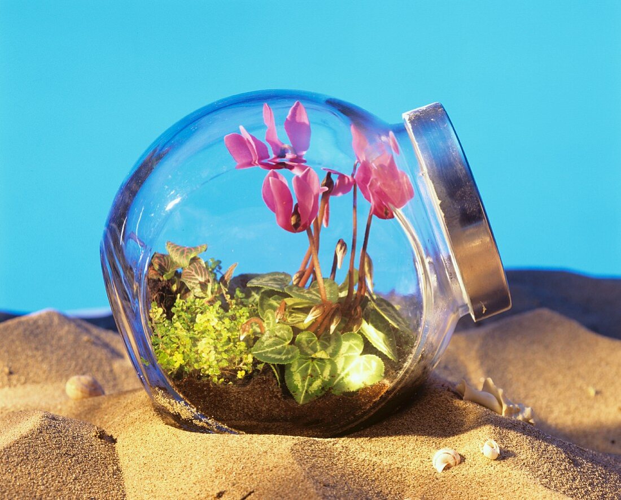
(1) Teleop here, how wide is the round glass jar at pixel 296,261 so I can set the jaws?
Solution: 17.5cm.
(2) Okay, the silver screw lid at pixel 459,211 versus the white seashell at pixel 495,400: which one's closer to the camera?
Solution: The silver screw lid.
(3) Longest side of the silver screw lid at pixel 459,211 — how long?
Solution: 9.6cm.
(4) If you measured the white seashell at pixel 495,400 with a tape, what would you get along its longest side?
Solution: 4.4cm.
